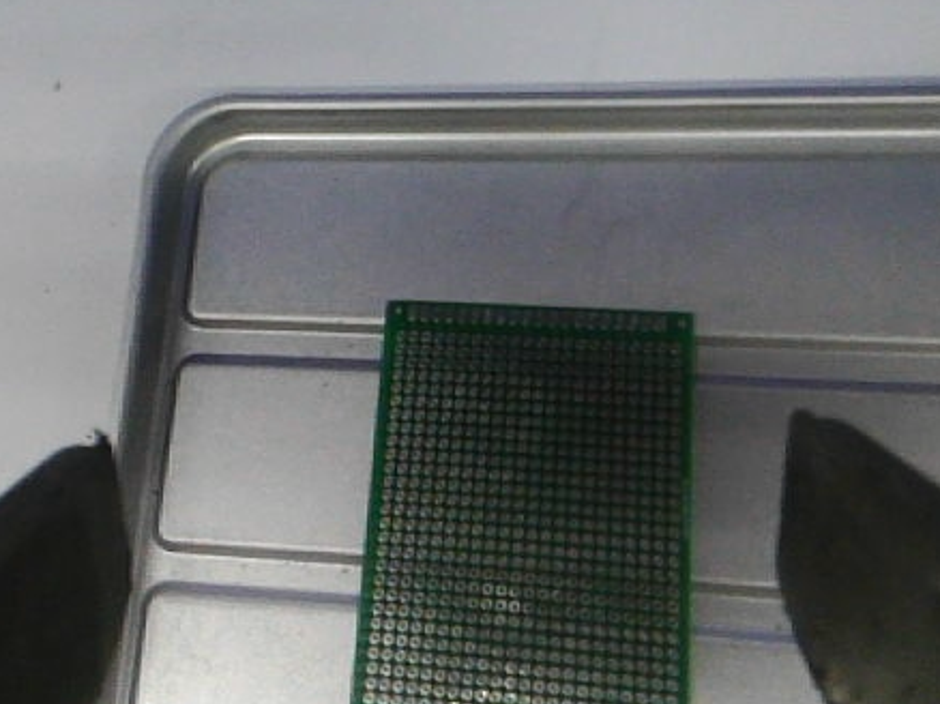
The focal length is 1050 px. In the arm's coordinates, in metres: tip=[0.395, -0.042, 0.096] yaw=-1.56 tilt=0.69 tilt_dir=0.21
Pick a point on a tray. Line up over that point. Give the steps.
Tray: at (898, 262)
Spot straight below the gripper: (536, 532)
Gap right in the image ≈ 0.071 m
Gap up in the image ≈ 0.047 m
Image right, in the arm's axes = (cos(yaw), sin(yaw)) = (cos(-1.56), sin(-1.56)) = (0.011, -1.000)
Image up, in the arm's axes = (-sin(yaw), cos(yaw)) = (1.000, 0.011)
Move = gap right * image right + gap up * image up = 0.071 * (0.011, -1.000) + 0.047 * (1.000, 0.011) = (0.048, -0.070) m
Goal = tip + move = (0.395, -0.042) + (0.048, -0.070) = (0.443, -0.112) m
Length of the move = sqrt(0.048^2 + (-0.070)^2) = 0.085 m
Lined up before moving (within 0.02 m)? 0.085 >= 0.02, so no
